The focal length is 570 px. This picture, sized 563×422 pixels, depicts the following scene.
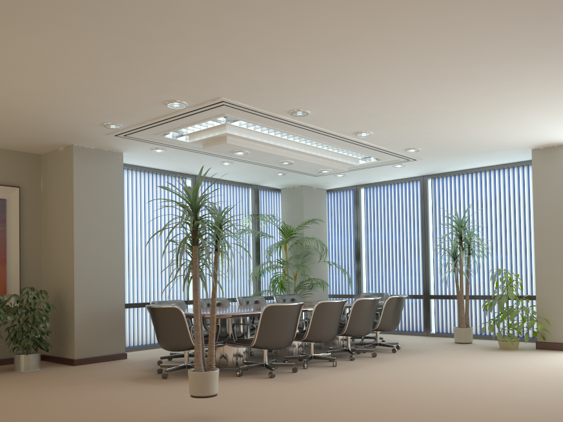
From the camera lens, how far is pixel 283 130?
745 centimetres

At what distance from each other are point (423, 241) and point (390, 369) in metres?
4.38

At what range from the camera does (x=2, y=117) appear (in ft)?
21.9

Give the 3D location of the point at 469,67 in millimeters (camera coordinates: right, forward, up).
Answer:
(1719, 5350, 1309)

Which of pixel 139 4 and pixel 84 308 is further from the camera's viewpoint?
pixel 84 308

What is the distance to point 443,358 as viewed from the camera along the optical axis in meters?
7.66

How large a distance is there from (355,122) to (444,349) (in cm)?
387

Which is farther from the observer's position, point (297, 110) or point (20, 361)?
point (20, 361)

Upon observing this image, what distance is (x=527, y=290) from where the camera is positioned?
9.56m

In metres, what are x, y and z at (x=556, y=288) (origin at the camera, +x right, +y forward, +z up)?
(4.08, 8.34, -1.15)

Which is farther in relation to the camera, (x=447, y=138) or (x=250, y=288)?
(x=250, y=288)

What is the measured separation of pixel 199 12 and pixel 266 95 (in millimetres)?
1895

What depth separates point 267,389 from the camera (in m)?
5.71

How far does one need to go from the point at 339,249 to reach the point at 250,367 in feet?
19.2

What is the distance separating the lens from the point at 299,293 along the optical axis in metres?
11.0

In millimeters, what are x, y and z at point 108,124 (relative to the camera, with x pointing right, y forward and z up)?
(-2083, 6979, 1027)

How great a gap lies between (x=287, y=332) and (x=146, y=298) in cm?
374

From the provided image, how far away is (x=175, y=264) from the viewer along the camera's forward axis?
10.1 meters

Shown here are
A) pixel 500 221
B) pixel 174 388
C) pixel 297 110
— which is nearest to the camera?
pixel 174 388

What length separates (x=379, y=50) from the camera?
16.1ft

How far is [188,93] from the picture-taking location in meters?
5.96

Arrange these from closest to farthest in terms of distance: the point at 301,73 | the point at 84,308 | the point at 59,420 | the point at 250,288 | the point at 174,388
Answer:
the point at 59,420, the point at 301,73, the point at 174,388, the point at 84,308, the point at 250,288

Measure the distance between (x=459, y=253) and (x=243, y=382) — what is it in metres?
5.03
